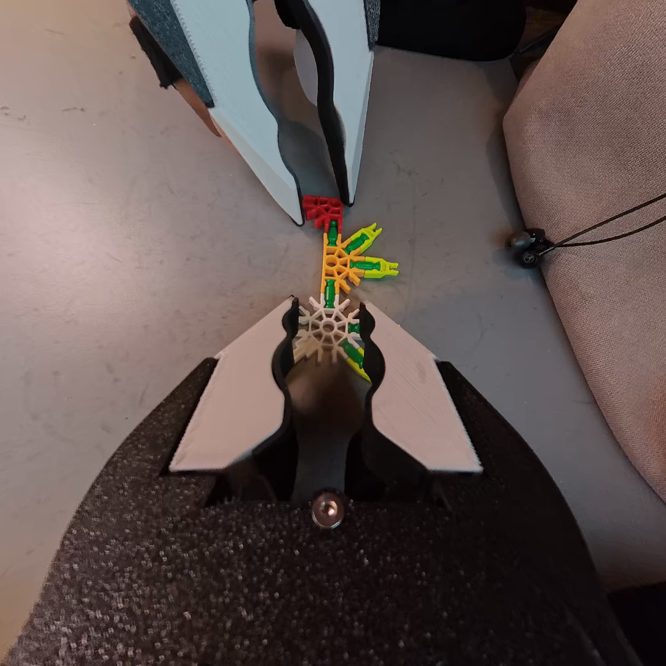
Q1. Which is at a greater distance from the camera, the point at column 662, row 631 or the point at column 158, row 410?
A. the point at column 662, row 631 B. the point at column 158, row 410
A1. A. the point at column 662, row 631

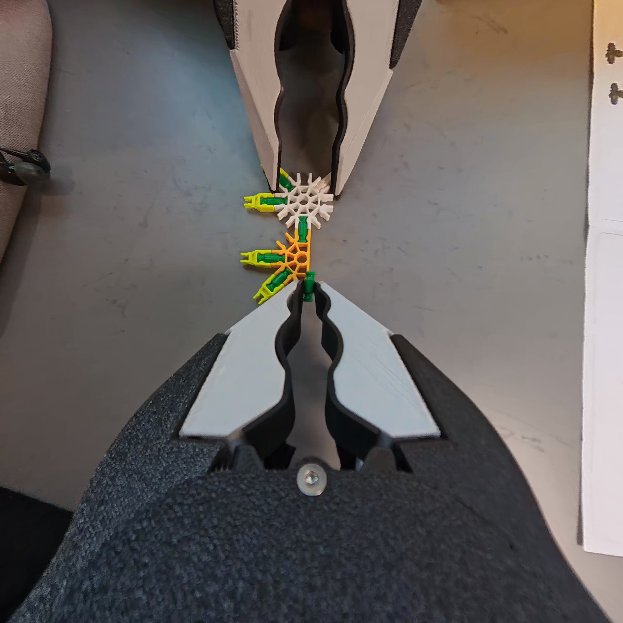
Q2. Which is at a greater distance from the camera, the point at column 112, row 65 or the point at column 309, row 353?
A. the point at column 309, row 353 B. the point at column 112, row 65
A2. B. the point at column 112, row 65

